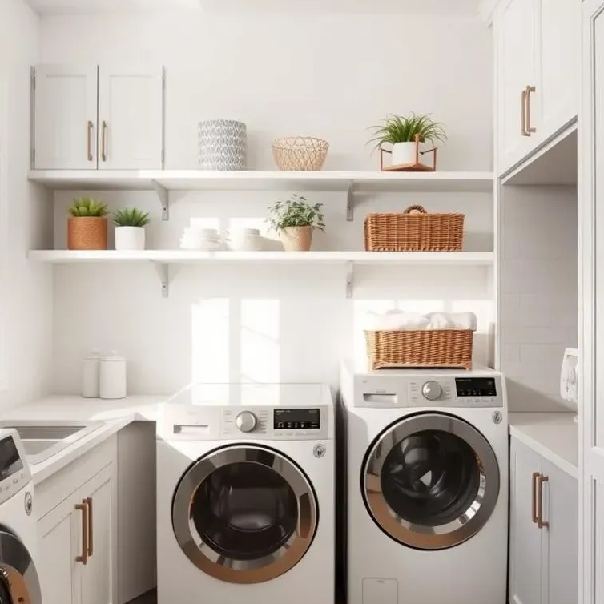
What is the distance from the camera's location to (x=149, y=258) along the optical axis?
3.06 metres

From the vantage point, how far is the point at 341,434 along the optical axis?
317 cm

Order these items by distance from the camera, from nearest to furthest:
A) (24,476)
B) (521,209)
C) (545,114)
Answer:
(24,476), (545,114), (521,209)

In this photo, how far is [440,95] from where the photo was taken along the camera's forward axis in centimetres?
333

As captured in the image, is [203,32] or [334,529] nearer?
[334,529]

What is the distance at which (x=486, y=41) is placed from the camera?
3326 millimetres

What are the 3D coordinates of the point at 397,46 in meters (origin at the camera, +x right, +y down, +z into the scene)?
(0.44, -1.18, 3.34)

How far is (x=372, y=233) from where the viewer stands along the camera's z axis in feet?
10.1

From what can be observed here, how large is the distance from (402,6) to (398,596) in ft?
8.29

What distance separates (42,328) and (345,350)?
138cm

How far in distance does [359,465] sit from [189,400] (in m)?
0.70

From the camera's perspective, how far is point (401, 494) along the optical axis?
2.76 m

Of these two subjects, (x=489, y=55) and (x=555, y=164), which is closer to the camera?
(x=555, y=164)

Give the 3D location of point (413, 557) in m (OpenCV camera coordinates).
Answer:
(0.44, 1.00, 2.73)

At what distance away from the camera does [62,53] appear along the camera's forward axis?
3.34 metres

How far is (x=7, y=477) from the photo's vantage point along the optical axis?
1580 mm

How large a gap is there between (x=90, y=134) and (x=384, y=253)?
4.56 feet

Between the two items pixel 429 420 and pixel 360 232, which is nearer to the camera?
pixel 429 420

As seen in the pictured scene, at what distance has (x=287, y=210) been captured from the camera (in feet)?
10.4

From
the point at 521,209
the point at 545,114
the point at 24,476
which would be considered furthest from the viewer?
the point at 521,209

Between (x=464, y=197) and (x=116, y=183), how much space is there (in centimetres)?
159

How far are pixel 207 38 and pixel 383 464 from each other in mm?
2072

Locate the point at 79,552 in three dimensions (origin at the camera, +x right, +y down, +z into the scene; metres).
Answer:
(-0.70, 0.79, 2.25)
